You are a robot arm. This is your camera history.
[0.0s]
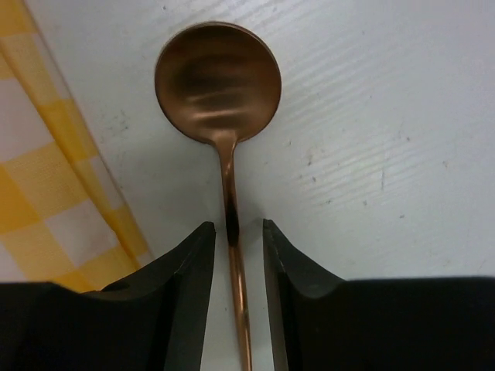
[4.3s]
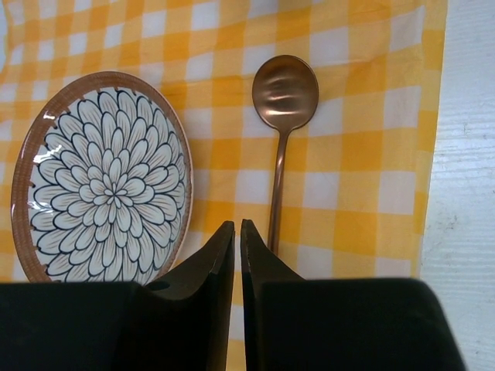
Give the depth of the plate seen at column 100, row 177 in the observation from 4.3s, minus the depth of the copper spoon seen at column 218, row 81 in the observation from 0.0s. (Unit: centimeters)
16.2 cm
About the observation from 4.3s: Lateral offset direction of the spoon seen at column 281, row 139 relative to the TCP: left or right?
Right
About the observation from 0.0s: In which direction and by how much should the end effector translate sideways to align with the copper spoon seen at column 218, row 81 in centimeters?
0.7 cm left
